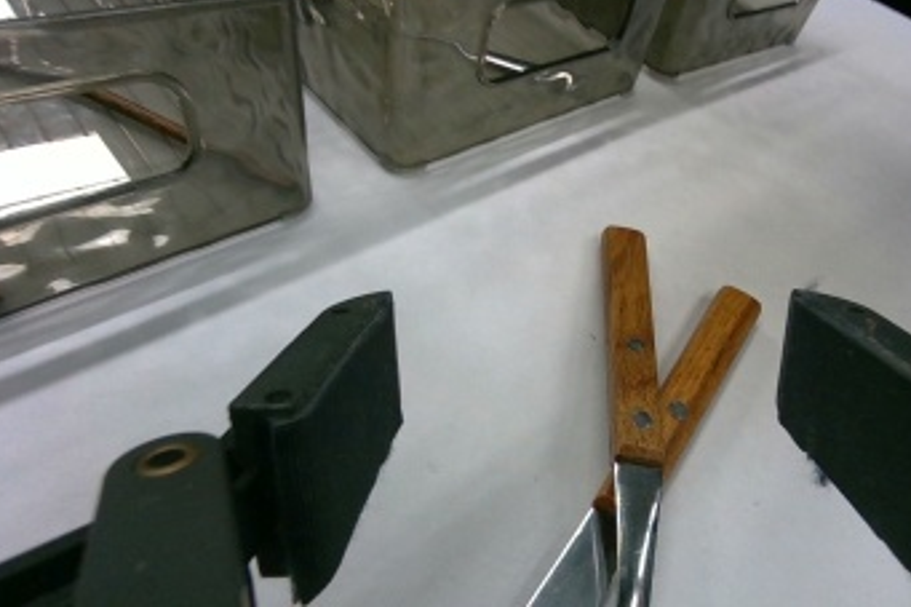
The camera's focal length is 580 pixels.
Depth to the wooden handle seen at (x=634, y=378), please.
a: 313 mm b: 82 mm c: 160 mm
c
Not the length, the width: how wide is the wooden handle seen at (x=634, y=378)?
14 mm
